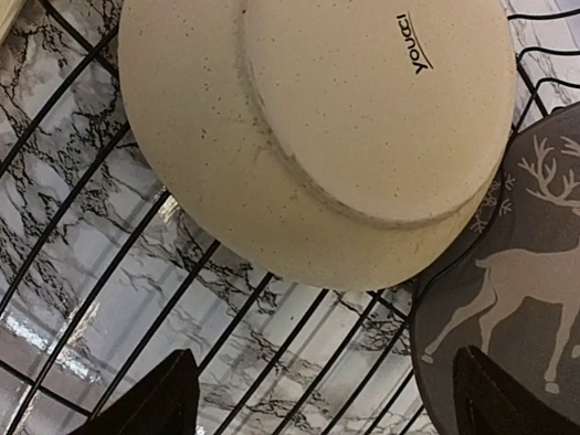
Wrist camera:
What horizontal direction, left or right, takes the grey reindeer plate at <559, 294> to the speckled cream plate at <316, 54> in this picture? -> Left
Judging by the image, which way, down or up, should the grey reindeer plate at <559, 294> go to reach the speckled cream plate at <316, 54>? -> Up
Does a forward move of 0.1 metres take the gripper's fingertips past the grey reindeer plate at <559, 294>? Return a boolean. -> True
